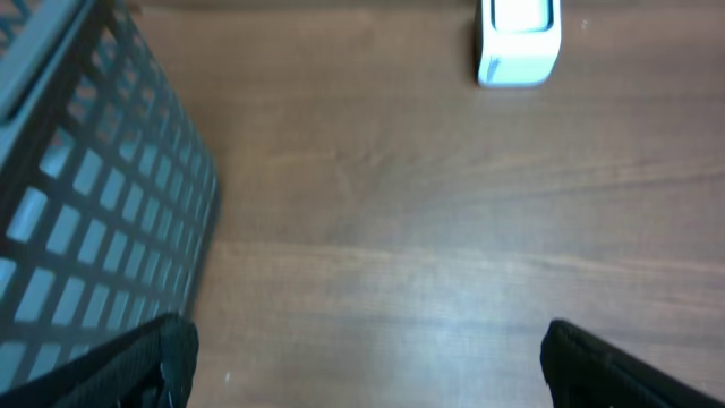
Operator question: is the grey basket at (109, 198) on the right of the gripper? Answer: No.
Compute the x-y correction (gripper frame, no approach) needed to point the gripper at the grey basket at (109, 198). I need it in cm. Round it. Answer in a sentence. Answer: The gripper should go 16 centimeters to the left and 3 centimeters down.
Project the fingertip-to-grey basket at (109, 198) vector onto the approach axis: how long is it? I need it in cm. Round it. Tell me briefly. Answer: Around 14 centimeters to go.
